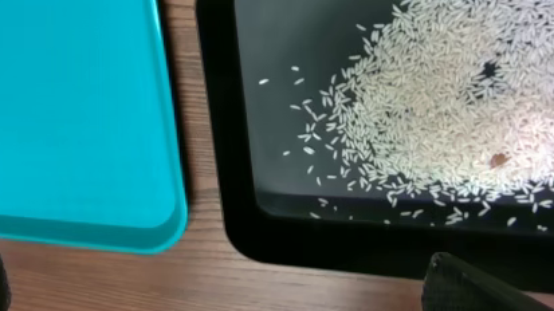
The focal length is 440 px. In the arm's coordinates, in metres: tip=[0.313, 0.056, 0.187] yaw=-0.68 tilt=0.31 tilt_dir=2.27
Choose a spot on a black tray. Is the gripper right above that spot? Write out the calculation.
Black tray: at (266, 32)
Spot straight below the gripper: (309, 64)
Offset right in the picture ≈ -0.028 m
Offset up in the picture ≈ 0.017 m
Picture right, in the arm's axes = (cos(yaw), sin(yaw)) = (cos(-0.68), sin(-0.68)) = (0.778, -0.629)
Picture up, in the arm's axes = (-sin(yaw), cos(yaw)) = (0.629, 0.778)
Move = offset right · picture right + offset up · picture up = -0.028 · (0.778, -0.629) + 0.017 · (0.629, 0.778) = (-0.011, 0.031) m
Goal = tip + move = (0.313, 0.056) + (-0.011, 0.031) = (0.302, 0.087) m
Distance to move = √((-0.011)² + 0.031²) = 0.033 m
Lined up (within 0.02 m)? 0.033 ≥ 0.02, so no
